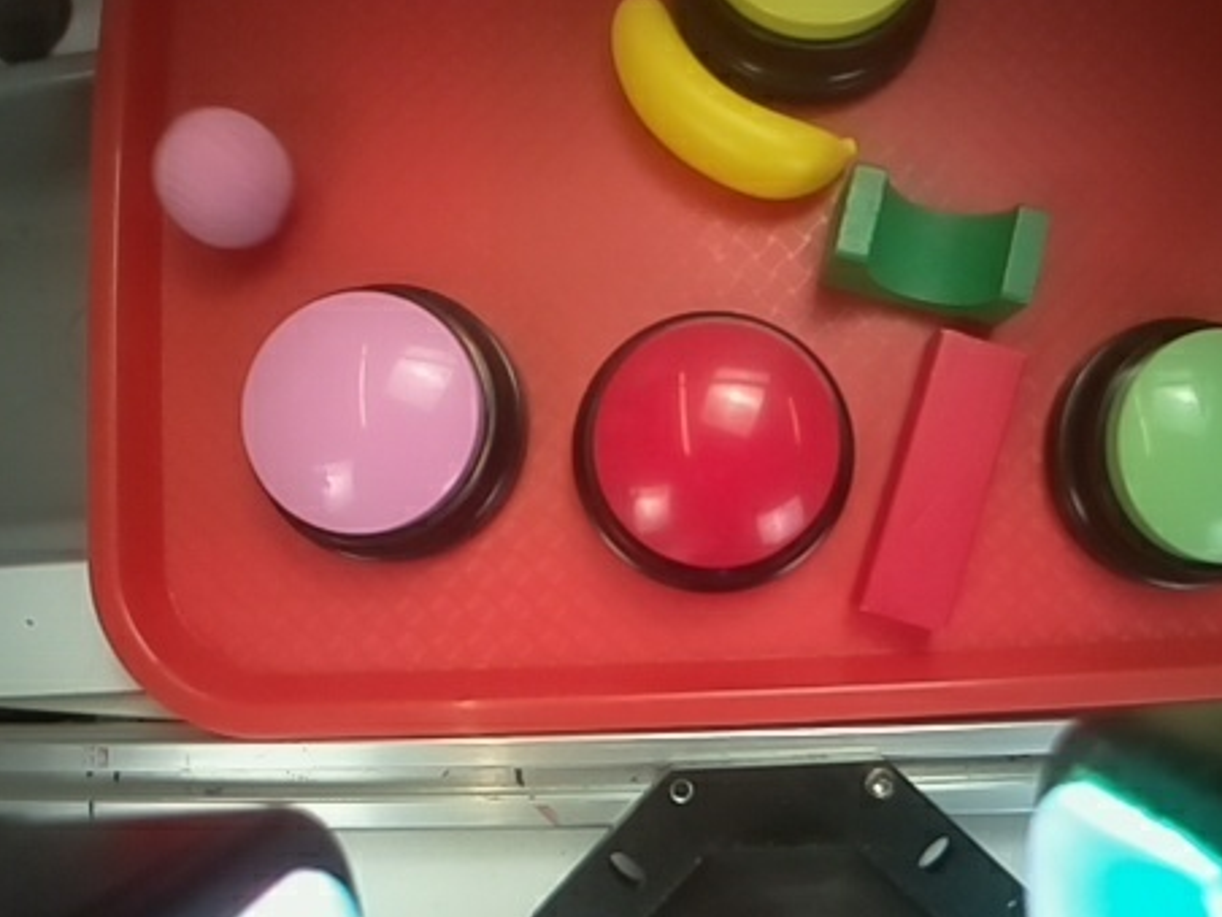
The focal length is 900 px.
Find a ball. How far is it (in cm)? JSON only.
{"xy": [228, 179], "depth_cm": 26.3}
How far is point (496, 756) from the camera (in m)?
0.293
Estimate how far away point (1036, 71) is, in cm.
30.1
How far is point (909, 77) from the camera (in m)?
0.299
